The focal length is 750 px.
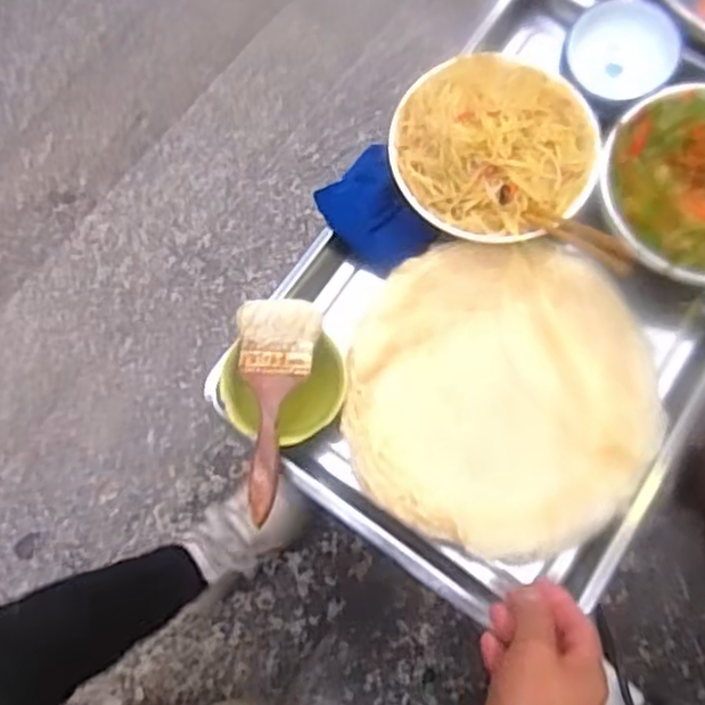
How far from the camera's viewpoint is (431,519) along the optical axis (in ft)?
2.19

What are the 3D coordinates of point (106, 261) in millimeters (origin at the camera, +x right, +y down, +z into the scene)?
(-464, -189, 1491)

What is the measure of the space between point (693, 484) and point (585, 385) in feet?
1.33

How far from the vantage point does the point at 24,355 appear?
1478mm

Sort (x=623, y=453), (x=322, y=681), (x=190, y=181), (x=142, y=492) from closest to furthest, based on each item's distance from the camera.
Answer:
(x=623, y=453), (x=322, y=681), (x=142, y=492), (x=190, y=181)

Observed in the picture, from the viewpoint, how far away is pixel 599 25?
707mm

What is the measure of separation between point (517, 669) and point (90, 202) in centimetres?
139.7

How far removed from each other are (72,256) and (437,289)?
1.00 m

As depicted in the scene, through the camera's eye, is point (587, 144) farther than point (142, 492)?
No

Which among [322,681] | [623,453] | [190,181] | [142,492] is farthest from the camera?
[190,181]

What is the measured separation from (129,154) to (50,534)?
766mm

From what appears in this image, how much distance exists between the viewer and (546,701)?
0.40 m

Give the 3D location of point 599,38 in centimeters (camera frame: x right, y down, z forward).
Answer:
(25.9, -32.8, 71.8)

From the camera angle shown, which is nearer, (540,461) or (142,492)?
(540,461)

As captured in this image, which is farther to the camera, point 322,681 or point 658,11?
point 322,681

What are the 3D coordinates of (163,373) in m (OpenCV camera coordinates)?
(-0.306, 0.022, 1.307)

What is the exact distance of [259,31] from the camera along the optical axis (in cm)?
154.3

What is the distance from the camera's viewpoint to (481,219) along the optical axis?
0.68 metres

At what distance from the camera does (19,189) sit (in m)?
1.61

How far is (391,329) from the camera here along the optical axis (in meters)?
0.71

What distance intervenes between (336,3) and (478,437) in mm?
1148

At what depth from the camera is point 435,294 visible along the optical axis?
28.46 inches

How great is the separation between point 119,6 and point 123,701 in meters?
1.37
